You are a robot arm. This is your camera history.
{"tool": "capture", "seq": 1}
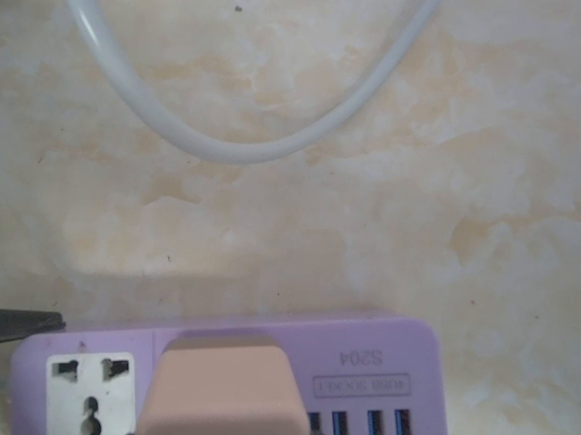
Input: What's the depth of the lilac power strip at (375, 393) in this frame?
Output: approximately 12.5 cm
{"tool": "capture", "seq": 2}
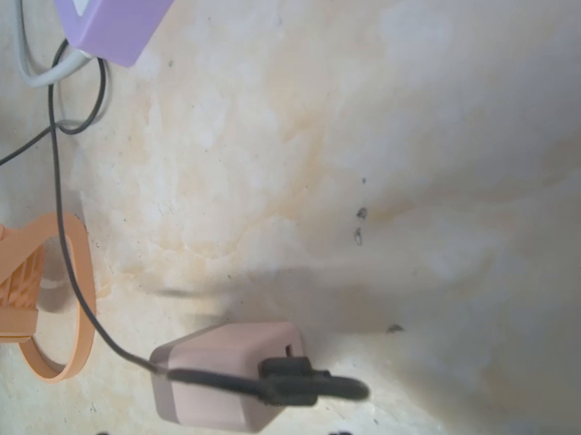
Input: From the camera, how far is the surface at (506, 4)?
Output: approximately 9.9 cm
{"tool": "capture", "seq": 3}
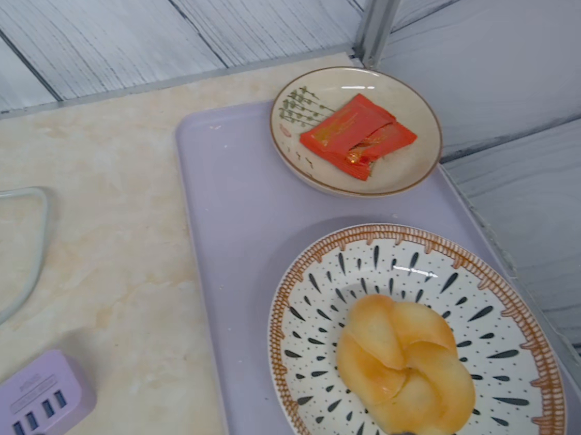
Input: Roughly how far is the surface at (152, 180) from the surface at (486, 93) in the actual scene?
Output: approximately 37.1 cm
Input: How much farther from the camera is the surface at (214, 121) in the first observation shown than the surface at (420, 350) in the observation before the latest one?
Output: 5.0 cm
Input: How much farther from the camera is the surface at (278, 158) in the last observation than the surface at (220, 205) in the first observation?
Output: 23.9 cm
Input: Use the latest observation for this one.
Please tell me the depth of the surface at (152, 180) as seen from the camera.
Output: approximately 36.0 cm
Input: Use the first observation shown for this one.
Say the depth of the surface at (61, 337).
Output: approximately 11.0 cm
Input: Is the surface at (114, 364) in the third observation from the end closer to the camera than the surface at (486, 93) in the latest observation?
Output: yep
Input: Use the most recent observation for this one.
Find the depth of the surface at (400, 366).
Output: approximately 25.4 cm
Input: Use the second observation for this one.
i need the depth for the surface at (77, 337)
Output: approximately 19.9 cm
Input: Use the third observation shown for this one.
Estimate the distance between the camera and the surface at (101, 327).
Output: approximately 27.2 cm
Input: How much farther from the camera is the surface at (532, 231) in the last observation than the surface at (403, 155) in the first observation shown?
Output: 24.2 cm
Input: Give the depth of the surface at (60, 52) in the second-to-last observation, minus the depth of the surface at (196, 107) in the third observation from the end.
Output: 4.4 cm
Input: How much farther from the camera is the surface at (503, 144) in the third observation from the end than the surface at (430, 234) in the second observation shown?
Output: 7.3 cm
